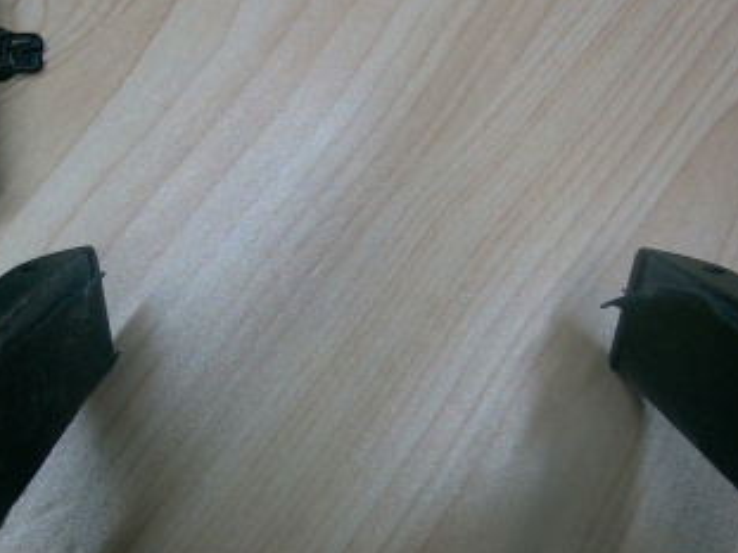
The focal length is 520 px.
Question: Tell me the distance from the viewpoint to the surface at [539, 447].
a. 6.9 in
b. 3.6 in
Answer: b

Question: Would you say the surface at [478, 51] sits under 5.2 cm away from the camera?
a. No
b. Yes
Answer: a

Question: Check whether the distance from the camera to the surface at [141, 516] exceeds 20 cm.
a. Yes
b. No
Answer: b

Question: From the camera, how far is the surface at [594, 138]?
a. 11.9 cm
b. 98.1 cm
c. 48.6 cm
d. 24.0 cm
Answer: a

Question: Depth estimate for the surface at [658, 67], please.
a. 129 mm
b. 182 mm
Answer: a

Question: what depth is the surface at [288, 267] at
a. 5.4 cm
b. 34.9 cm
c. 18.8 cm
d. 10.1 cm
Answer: d

